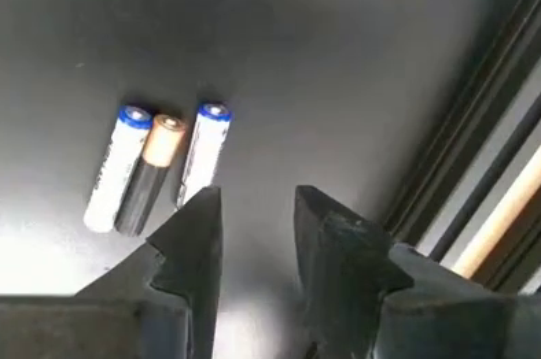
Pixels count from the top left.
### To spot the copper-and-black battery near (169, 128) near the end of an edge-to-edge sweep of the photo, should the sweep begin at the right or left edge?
right

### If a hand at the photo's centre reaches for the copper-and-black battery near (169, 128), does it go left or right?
left

